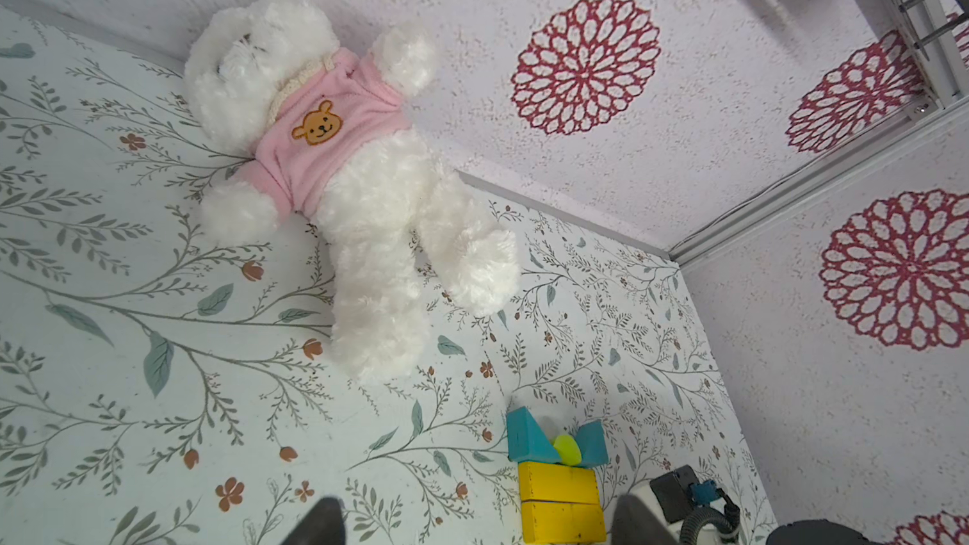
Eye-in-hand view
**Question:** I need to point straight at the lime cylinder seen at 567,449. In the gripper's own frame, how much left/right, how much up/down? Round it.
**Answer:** 8 centimetres to the right, then 24 centimetres down.

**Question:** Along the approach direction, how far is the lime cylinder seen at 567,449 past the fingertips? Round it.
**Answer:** ~23 centimetres.

